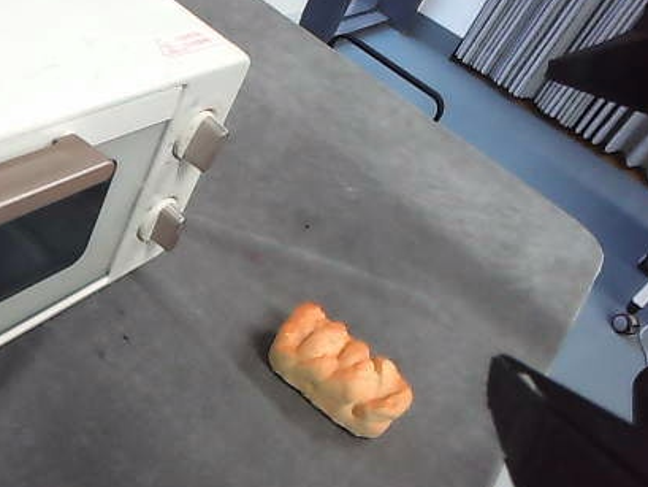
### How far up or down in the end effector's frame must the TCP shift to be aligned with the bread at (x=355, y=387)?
Down: 22.0 centimetres.

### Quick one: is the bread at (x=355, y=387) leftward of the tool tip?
No.

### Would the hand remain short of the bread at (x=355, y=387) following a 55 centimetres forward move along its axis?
No.

